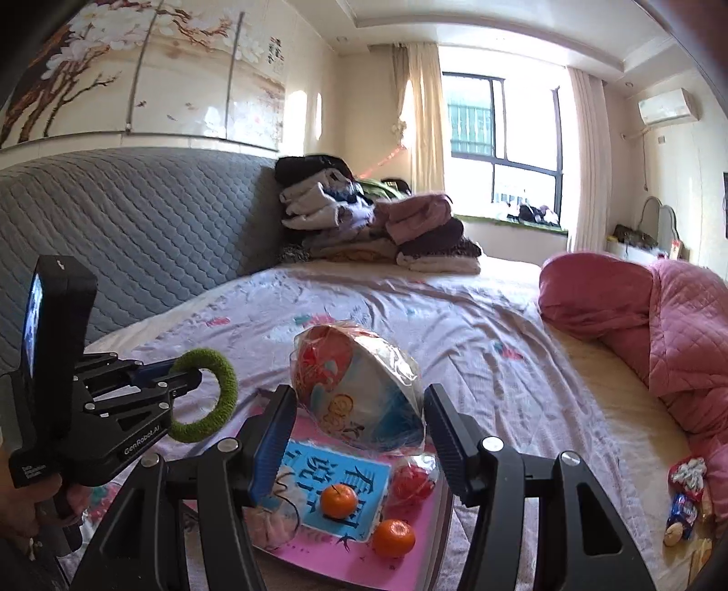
far object the plastic-wrapped paper lantern @ (x=359, y=387) vs the box @ (x=443, y=513) = the box
d(the plastic-wrapped paper lantern @ (x=359, y=387), the box @ (x=443, y=513)) = 23.3 centimetres
farther-by the spot at (x=500, y=327) vs the pink printed sheet @ (x=328, y=557) = 43.8 centimetres
the spot at (x=254, y=288) depth = 88.0 centimetres
measured depth of the spot at (x=154, y=318) = 68.3 centimetres
